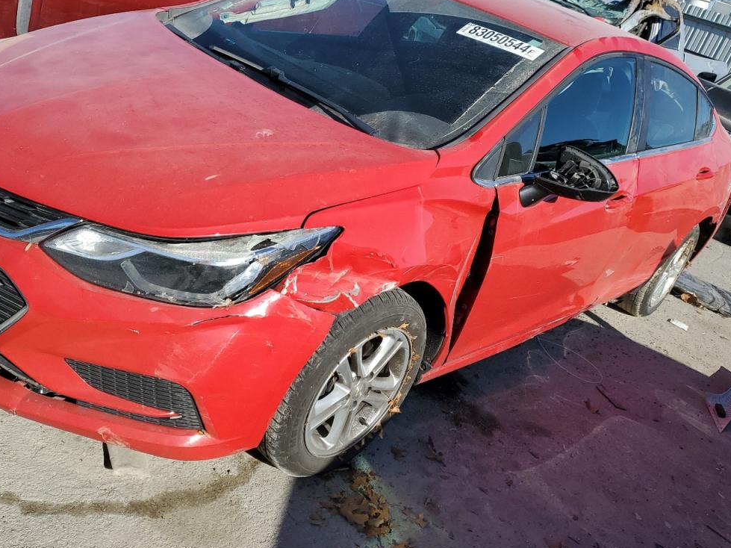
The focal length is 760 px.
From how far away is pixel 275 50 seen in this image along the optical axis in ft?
10.6

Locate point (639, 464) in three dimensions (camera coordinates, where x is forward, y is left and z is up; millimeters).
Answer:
(3668, -1283, -890)

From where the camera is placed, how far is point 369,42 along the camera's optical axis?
326cm

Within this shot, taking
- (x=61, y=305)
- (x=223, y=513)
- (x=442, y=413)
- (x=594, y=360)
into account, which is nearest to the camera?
(x=61, y=305)

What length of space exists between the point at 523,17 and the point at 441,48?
1.57 feet

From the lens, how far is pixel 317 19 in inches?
135

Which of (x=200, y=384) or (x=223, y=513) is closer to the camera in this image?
(x=200, y=384)

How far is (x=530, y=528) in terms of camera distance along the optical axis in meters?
3.00

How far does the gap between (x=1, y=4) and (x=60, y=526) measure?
12.3ft

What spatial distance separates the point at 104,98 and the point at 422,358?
154 cm

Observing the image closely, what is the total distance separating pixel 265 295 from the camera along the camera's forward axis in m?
2.18

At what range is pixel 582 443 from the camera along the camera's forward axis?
3.68 metres

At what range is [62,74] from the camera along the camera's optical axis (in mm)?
2721

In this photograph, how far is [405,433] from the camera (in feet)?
10.6

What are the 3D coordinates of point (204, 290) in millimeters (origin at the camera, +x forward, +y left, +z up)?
(2118, 452, -45)

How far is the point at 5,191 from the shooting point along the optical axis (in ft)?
7.05

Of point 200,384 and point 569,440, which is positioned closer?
point 200,384

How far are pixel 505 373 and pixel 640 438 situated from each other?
72cm

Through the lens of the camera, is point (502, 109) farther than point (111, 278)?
Yes

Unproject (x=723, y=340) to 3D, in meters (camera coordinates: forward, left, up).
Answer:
(5.37, -2.46, -0.45)

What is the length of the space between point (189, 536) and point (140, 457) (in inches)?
14.6

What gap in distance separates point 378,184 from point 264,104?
0.62 meters

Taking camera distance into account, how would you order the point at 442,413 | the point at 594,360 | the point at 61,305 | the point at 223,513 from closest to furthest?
1. the point at 61,305
2. the point at 223,513
3. the point at 442,413
4. the point at 594,360
